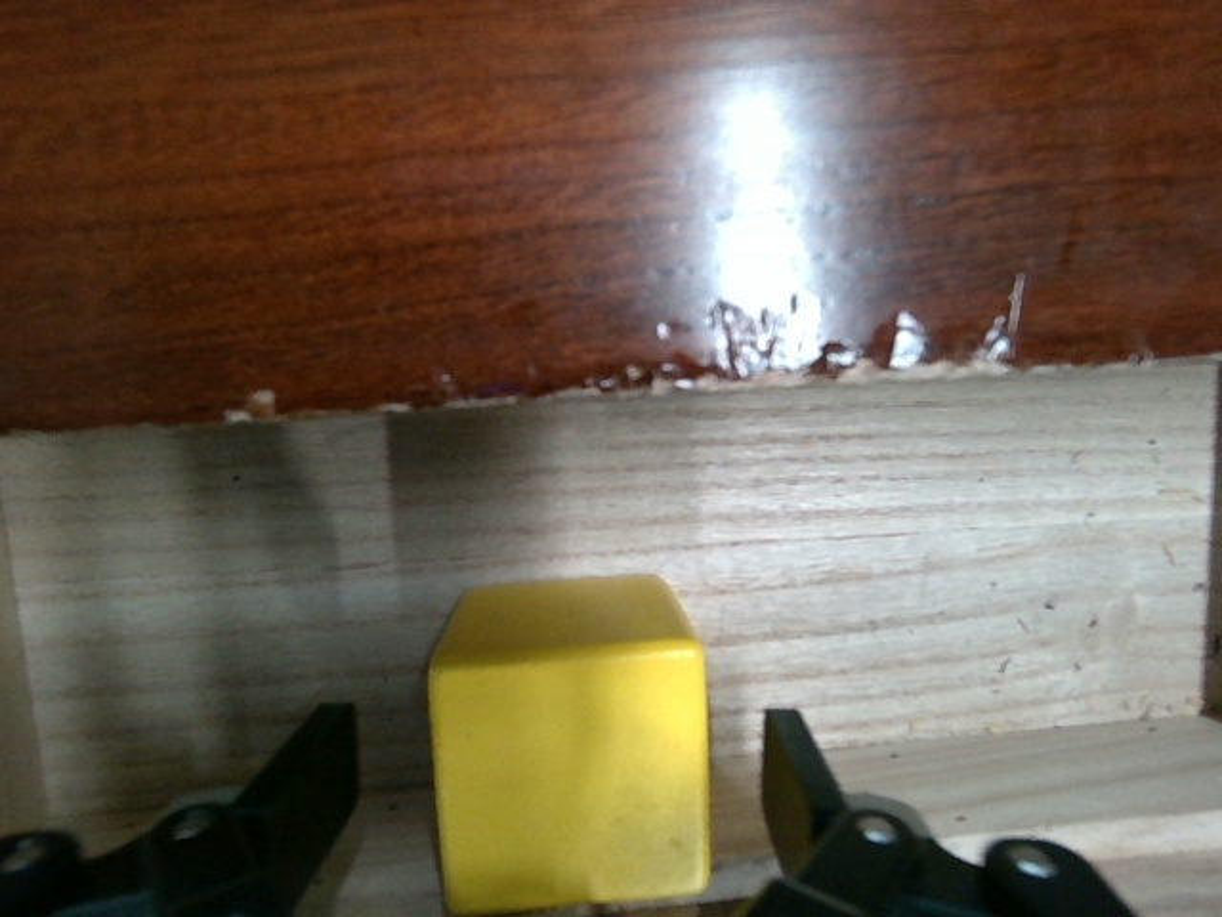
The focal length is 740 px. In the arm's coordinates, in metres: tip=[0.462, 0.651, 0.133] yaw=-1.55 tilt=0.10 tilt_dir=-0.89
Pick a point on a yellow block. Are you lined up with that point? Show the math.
Yellow block: at (566, 686)
Where the gripper would land: (567, 730)
Offset right in the image ≈ -0.001 m
Offset up in the image ≈ 0.022 m
Image right, in the arm's axes = (cos(yaw), sin(yaw)) = (cos(-1.55), sin(-1.55)) = (0.021, -1.000)
Image up, in the arm's axes = (-sin(yaw), cos(yaw)) = (1.000, 0.021)
Move = offset right × image right + offset up × image up = -0.001 × (0.021, -1.000) + 0.022 × (1.000, 0.021) = (0.022, 0.001) m
Goal = tip + move = (0.462, 0.651) + (0.022, 0.001) = (0.484, 0.652) m
Distance to move = √(0.022² + 0.001²) = 0.022 m
Lined up (within 0.02 m)? 0.022 ≥ 0.02, so no
